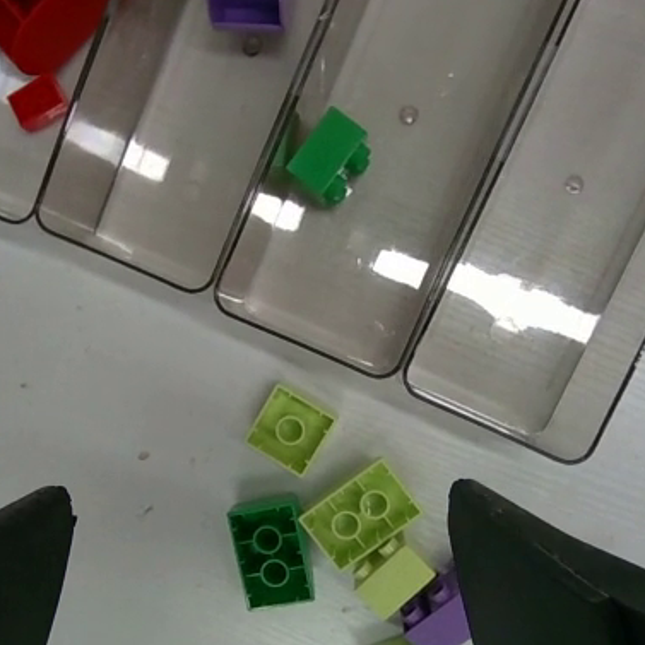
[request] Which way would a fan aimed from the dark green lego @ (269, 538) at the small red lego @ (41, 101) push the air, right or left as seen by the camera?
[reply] left
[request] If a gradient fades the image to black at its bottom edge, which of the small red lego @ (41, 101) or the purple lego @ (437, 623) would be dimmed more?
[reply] the purple lego
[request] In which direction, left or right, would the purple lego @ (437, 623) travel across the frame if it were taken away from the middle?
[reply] right
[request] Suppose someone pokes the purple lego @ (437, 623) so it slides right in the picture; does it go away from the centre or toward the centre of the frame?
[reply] away from the centre
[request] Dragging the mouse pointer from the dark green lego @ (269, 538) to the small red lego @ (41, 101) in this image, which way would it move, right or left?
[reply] left
